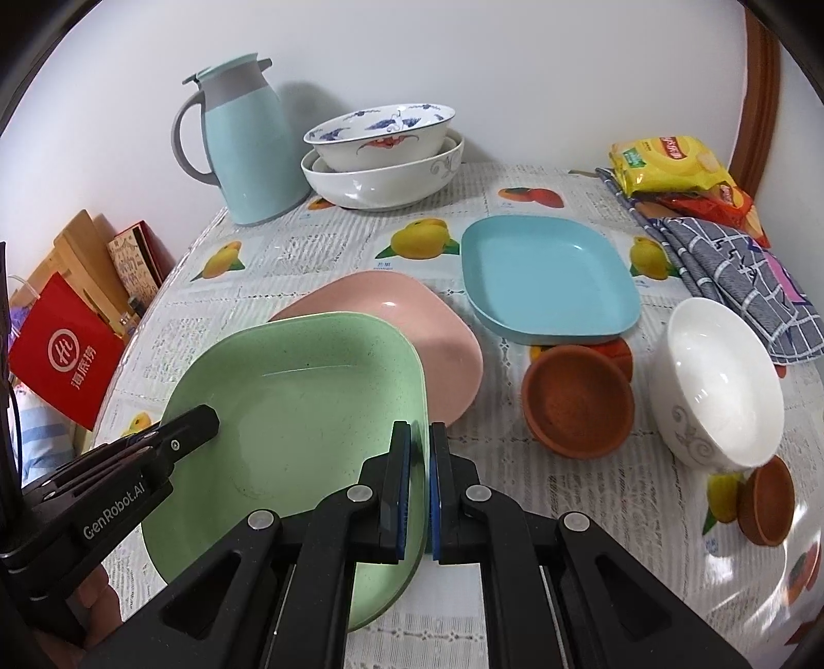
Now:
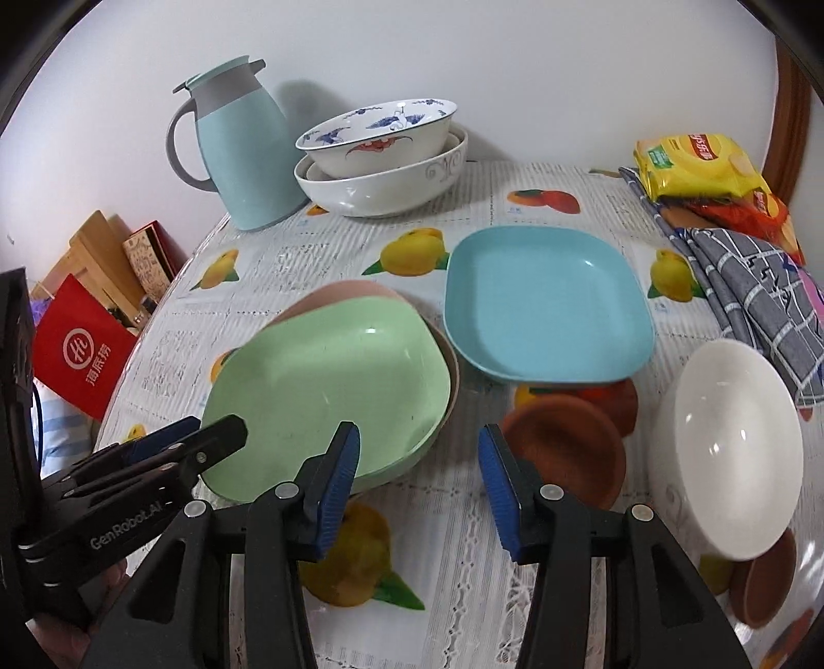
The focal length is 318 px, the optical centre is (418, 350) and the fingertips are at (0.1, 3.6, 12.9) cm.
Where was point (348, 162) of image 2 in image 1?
[357, 157]
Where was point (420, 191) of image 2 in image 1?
[422, 186]
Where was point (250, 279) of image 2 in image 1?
[258, 267]
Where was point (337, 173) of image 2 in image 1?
[342, 168]
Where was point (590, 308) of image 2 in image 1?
[582, 283]
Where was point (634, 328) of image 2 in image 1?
[622, 297]
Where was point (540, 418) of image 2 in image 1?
[558, 363]
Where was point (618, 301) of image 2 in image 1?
[605, 276]
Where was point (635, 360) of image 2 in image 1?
[626, 320]
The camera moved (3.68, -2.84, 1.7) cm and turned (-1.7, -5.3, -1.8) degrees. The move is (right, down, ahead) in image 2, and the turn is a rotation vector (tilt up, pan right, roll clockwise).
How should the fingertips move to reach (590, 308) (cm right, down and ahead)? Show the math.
Same point in image 1: (582, 283)
Lens distortion: too large to triangulate
Depth by eye: about 20.6 cm
Right of the camera: about 12.5 cm
Down from the camera: about -3.1 cm
Offset = (right, down, depth) - fingertips = (12.5, -3.1, 20.6) - (0.1, 3.6, 12.9) = (12.4, -6.7, 7.7) cm
Would the fingertips close on that exact spot? no
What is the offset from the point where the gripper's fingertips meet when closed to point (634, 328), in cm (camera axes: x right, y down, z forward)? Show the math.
Same point in image 1: (622, 297)
Lens distortion: too large to triangulate
Depth by eye: about 17.8 cm
Right of the camera: about 14.5 cm
Down from the camera: about -1.5 cm
Offset = (right, down, depth) - fingertips = (14.5, -1.5, 17.8) - (0.1, 3.6, 12.9) = (14.4, -5.1, 4.9) cm
Would the fingertips close on that exact spot? no
